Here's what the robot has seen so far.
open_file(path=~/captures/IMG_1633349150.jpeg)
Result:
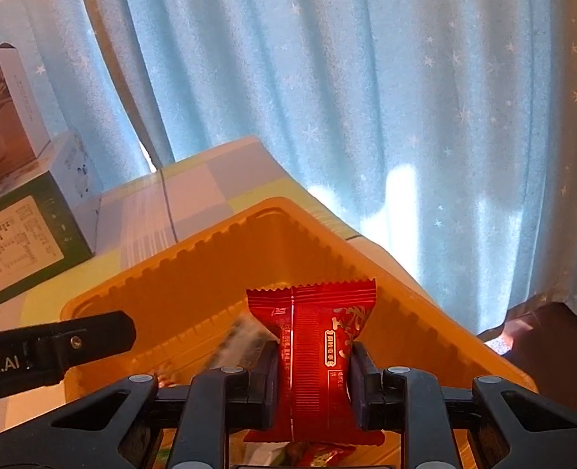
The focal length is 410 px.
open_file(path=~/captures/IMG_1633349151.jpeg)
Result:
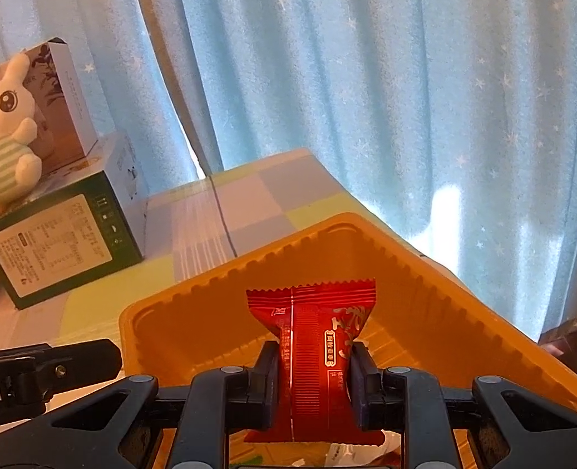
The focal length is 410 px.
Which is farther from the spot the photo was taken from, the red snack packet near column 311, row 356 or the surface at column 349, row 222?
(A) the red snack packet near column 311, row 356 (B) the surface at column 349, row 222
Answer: B
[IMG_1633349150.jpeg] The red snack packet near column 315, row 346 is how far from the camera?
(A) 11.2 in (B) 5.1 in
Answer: B
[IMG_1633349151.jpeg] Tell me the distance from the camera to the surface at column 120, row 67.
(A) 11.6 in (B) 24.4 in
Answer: B
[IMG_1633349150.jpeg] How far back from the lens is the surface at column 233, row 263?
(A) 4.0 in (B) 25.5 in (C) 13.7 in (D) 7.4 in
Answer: C
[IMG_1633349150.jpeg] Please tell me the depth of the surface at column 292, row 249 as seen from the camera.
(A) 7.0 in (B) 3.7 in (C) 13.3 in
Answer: C
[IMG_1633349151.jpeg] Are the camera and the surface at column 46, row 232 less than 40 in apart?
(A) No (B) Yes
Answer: B
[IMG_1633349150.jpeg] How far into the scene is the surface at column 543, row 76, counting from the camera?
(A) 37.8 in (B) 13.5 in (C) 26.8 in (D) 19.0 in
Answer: C
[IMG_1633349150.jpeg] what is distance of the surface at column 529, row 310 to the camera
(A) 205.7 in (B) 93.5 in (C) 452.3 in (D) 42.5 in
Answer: D
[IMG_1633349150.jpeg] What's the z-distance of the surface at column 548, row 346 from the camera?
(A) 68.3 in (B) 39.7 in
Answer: B
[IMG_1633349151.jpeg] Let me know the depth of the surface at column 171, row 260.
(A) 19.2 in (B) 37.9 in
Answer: A
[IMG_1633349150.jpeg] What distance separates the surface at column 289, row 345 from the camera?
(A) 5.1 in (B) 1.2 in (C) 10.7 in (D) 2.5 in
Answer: A
